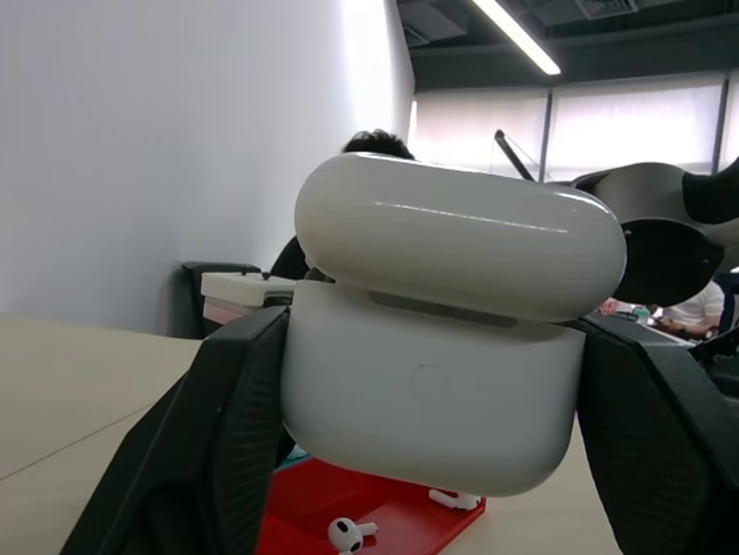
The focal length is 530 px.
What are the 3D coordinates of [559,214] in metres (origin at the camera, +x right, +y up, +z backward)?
(0.028, 0.009, -0.077)

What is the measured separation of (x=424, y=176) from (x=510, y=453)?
0.045 meters

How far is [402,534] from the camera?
0.983 feet

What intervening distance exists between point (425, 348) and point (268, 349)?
0.025 metres

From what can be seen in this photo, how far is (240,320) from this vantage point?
3.54 inches

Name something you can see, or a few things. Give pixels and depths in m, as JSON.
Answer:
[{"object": "white case", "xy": [450, 345], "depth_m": 0.084}]

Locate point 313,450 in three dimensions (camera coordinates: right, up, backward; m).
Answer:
(-0.009, -0.029, -0.088)

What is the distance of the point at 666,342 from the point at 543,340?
18 millimetres

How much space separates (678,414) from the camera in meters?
0.061

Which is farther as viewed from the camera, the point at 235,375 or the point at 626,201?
the point at 626,201

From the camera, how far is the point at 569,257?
0.074 m

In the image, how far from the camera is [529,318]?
82 mm

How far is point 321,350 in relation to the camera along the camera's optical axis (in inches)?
3.40

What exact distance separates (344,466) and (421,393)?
1.9 cm

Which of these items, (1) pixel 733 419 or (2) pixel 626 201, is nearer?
(1) pixel 733 419

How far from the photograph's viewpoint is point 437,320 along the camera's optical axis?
8.6 centimetres

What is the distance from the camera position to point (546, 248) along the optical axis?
75 millimetres

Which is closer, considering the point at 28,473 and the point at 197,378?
the point at 197,378
